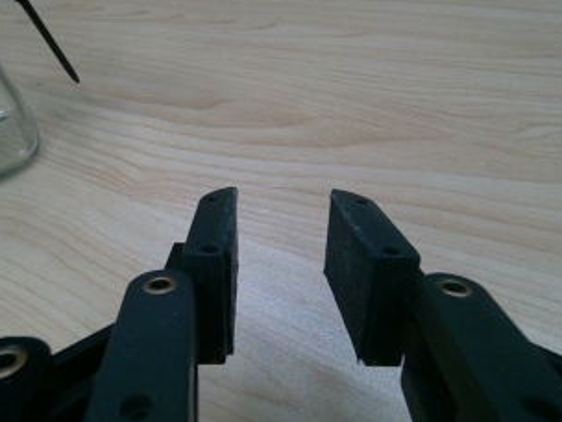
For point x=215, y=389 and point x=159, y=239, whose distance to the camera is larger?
Point x=159, y=239, it's more distant.
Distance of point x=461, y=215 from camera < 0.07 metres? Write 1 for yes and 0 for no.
0
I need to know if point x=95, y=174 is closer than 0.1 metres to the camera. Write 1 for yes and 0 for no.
0
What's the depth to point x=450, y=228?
It's 0.167 metres away.
